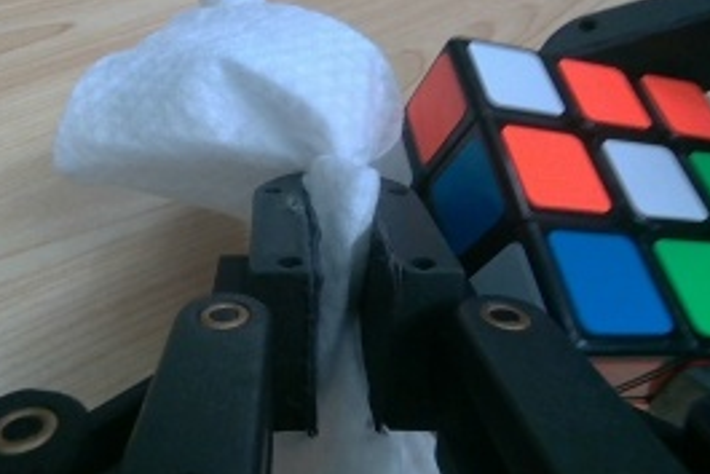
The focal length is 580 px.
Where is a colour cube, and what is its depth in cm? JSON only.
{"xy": [612, 220], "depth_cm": 8.2}
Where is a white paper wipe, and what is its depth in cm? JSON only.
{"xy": [250, 97], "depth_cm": 8.9}
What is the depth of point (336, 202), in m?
0.08
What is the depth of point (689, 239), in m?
0.08
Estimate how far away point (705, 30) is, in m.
0.10
